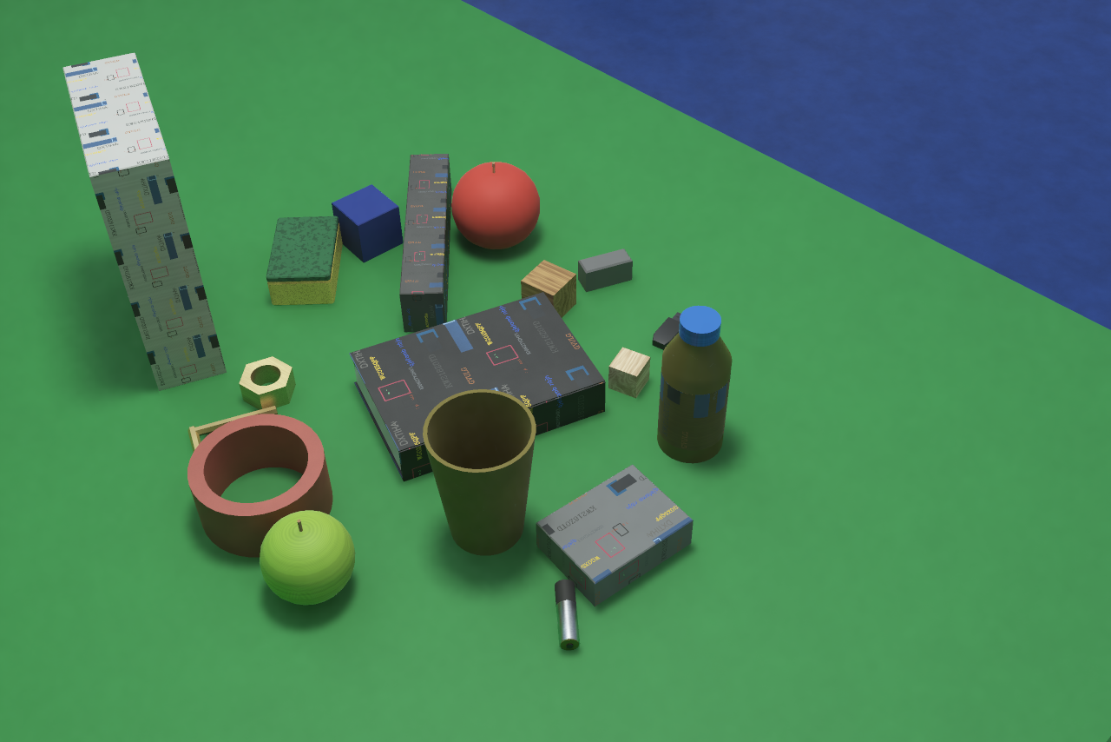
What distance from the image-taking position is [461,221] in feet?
3.803

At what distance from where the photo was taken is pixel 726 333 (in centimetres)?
110.9

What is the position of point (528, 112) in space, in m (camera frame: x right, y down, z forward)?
(-0.029, -0.271, 1.354)

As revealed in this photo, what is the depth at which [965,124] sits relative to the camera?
2.592 meters

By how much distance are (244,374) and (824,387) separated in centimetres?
47.5

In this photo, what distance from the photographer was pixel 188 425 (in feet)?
3.411

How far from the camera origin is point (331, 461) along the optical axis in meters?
1.010

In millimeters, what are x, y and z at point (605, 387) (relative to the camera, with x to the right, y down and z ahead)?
(40, 13, 1026)

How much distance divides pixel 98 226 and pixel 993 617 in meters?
0.866

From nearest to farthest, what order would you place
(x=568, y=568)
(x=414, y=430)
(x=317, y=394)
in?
(x=568, y=568) < (x=414, y=430) < (x=317, y=394)

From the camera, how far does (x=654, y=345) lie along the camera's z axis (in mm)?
1096

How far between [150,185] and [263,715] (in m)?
0.386

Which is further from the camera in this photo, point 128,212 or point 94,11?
point 94,11

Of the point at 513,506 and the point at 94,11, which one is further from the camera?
the point at 94,11

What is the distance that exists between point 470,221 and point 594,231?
127mm

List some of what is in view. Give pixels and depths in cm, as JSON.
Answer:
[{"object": "cube", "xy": [552, 286], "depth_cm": 110.4}, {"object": "book", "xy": [472, 359], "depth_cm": 104.0}]

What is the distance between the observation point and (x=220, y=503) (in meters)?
0.919

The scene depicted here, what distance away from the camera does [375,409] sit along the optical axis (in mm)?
1025
